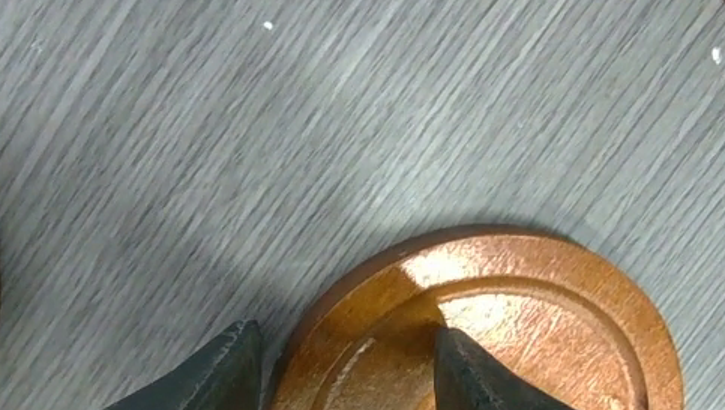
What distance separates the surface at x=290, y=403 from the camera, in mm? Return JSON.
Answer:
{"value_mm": 144}
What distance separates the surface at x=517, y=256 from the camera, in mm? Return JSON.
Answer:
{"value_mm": 149}
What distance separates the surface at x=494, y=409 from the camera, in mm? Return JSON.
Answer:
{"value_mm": 91}
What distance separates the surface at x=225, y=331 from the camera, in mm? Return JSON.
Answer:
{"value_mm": 136}
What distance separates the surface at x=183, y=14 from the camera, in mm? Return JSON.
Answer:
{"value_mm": 135}
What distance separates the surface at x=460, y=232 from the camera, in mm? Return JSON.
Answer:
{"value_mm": 150}
